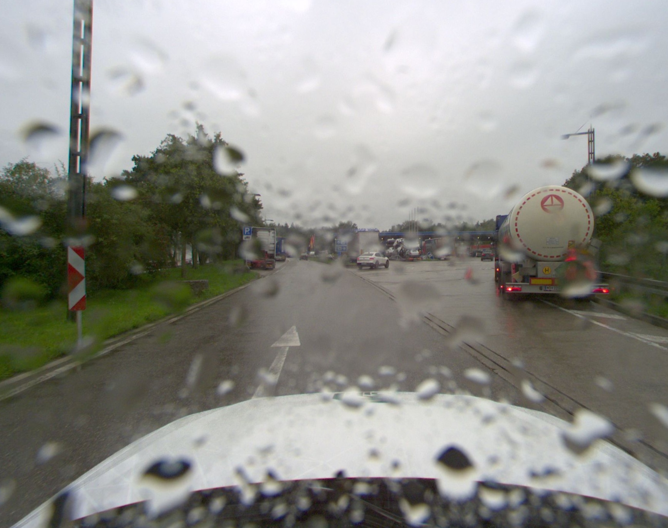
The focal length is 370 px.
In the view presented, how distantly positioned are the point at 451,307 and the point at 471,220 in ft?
8.19

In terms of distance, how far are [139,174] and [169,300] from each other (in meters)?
19.5

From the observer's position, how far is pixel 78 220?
41.5 ft

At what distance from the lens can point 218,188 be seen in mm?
19526

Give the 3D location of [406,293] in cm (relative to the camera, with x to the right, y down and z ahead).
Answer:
(274, 107, 1374)

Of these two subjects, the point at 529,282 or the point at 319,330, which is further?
the point at 529,282

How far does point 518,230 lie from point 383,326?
512cm

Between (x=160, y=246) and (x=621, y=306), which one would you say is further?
(x=160, y=246)

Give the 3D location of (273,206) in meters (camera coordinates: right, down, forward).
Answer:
(-4.15, -4.03, 26.58)

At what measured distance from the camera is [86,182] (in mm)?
12850

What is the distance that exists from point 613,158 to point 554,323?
39182 mm

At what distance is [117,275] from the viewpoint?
6.35 metres

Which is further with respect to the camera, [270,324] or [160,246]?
[160,246]

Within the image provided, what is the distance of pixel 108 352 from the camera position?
6170 millimetres

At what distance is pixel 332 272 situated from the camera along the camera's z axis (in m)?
47.9

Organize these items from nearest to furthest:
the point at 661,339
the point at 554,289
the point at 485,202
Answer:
the point at 661,339, the point at 554,289, the point at 485,202

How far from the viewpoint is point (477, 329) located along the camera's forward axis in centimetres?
722

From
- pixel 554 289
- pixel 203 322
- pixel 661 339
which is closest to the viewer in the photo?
pixel 661 339

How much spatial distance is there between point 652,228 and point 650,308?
3024 centimetres

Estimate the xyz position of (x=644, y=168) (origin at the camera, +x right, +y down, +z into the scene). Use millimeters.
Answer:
(34984, -10545, 39336)

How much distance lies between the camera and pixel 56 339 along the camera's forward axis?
624 cm

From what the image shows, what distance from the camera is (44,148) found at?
19.0 feet

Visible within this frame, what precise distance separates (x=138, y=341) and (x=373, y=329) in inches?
161
